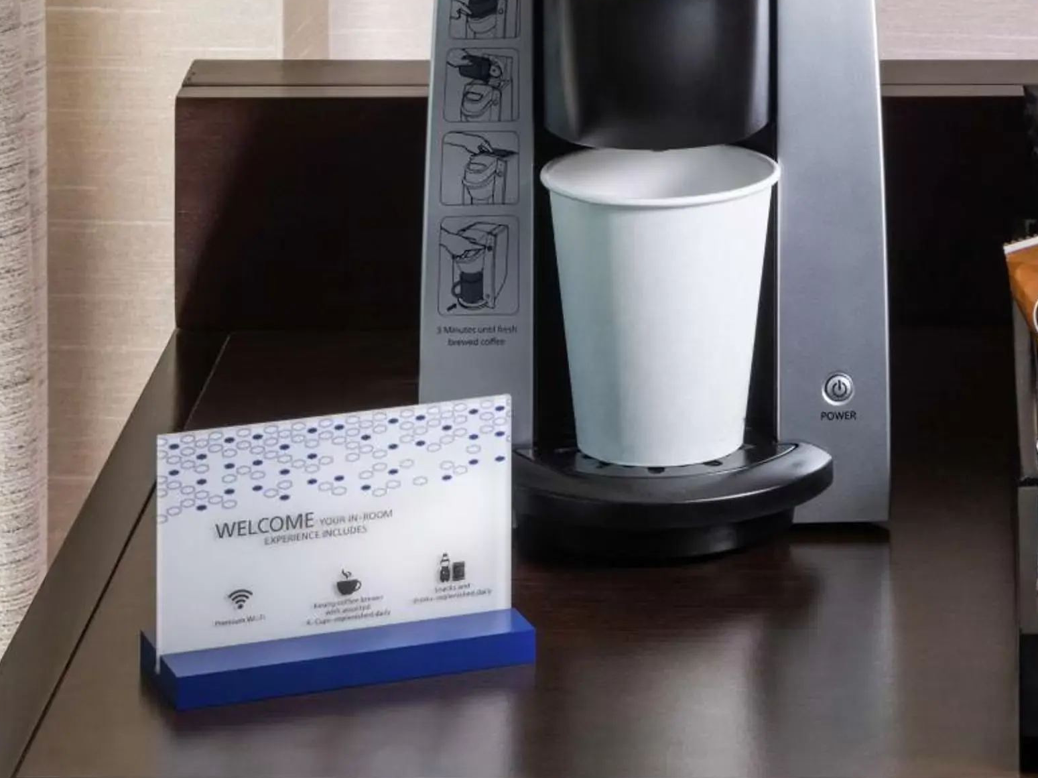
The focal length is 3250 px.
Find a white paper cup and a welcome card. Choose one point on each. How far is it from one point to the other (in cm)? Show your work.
White paper cup: pixel (659, 295), depth ≈ 116.4 cm
Welcome card: pixel (332, 525), depth ≈ 110.0 cm
Offset in the image plane ≈ 13.0 cm
Depth offset = 116.4 - 110.0 = 6.4 cm
Distance = √(offset in the image plane² + depth offset²) = √(13.0² + 6.4²) = 14.5 cm
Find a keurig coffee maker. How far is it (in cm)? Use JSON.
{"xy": [643, 85], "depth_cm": 116.8}
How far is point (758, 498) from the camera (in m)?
1.182
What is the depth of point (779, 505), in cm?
118.9
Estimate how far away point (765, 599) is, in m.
1.160
